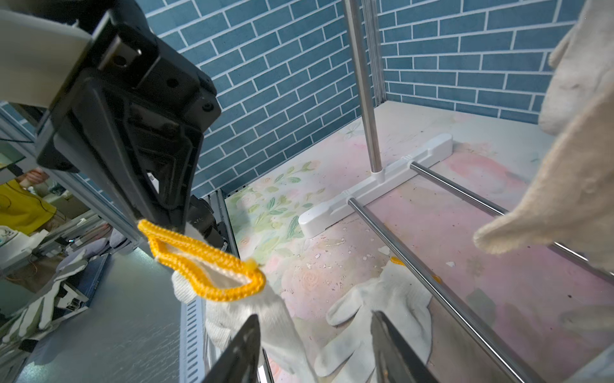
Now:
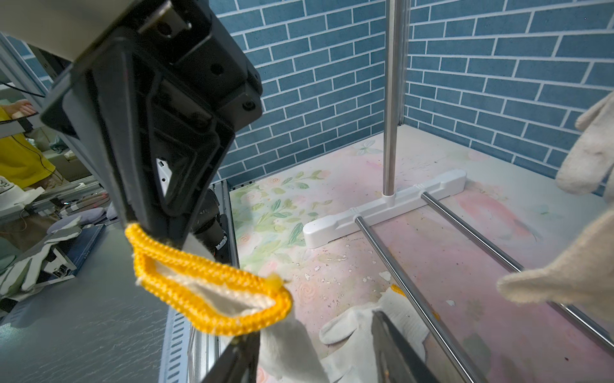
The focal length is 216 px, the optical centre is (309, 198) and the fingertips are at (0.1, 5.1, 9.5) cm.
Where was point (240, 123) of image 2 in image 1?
[204, 123]
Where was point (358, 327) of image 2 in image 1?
[362, 303]
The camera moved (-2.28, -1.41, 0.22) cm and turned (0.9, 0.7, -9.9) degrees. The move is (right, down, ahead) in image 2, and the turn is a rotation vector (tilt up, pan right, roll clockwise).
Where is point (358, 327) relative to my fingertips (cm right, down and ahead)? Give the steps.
Match in image 1: (362, 303)
Lens distortion: small, but non-square pixels can throw off triangulation
Depth by eye: about 31.4 cm
Right of the camera: about 7.0 cm
Down from the camera: about 17.5 cm
Offset = (right, down, depth) - fingertips = (7.0, 17.5, 31.4) - (0.1, 5.1, 9.5) = (6.9, 12.4, 21.9) cm
Would closing now pinch that exact spot? no
